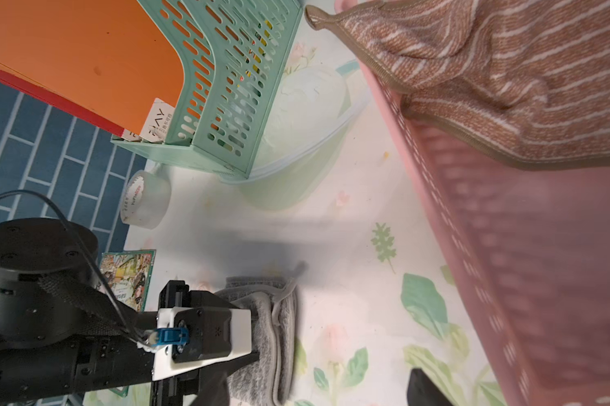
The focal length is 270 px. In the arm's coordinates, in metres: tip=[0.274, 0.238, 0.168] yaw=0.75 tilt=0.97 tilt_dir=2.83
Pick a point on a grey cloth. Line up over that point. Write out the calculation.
Grey cloth: pixel (259, 384)
Going straight down, the gripper lands at: (429, 353)
Gap right in the picture ≈ -0.171 m
Gap up in the picture ≈ -0.036 m
Picture right, in the arm's axes = (cos(yaw), sin(yaw)) = (cos(0.75), sin(0.75)) = (0.732, 0.682)
Picture up, in the arm's axes = (-sin(yaw), cos(yaw)) = (-0.682, 0.732)
Move = gap right · picture right + gap up · picture up = -0.171 · (0.732, 0.682) + (-0.036) · (-0.682, 0.732) = (-0.101, -0.143) m
New position = tip + move = (0.274, 0.238) + (-0.101, -0.143) = (0.173, 0.095) m
Length of the move = √((-0.101)² + (-0.143)²) = 0.175 m
Already lined up (within 0.02 m)? 0.175 ≥ 0.02, so no
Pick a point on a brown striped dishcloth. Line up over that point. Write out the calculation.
Brown striped dishcloth: pixel (547, 65)
Going straight down, the gripper lands at: (429, 353)
Gap right in the picture ≈ 0.110 m
Gap up in the picture ≈ 0.182 m
Picture right, in the arm's axes = (cos(yaw), sin(yaw)) = (cos(0.75), sin(0.75)) = (0.732, 0.682)
Picture up, in the arm's axes = (-sin(yaw), cos(yaw)) = (-0.682, 0.732)
Move = gap right · picture right + gap up · picture up = 0.110 · (0.732, 0.682) + 0.182 · (-0.682, 0.732) = (-0.044, 0.208) m
New position = tip + move = (0.274, 0.238) + (-0.044, 0.208) = (0.230, 0.446) m
Length of the move = √((-0.044)² + 0.208²) = 0.213 m
Already lined up (within 0.02 m)? 0.213 ≥ 0.02, so no
